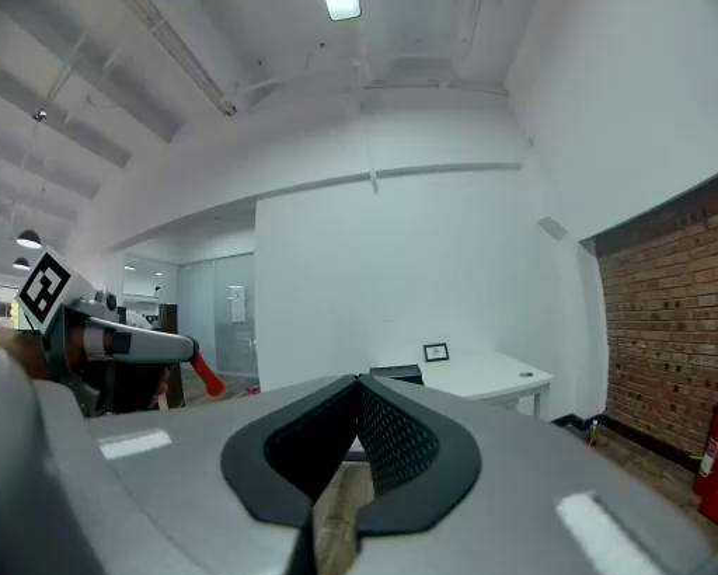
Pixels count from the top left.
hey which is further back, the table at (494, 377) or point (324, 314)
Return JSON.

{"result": "point (324, 314)"}

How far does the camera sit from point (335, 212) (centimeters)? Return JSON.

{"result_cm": 148.6}

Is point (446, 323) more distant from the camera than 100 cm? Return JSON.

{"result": true}

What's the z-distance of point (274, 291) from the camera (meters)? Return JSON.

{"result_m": 1.501}

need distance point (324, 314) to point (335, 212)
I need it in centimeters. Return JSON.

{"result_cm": 74.0}

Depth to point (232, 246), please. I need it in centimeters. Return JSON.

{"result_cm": 364.3}

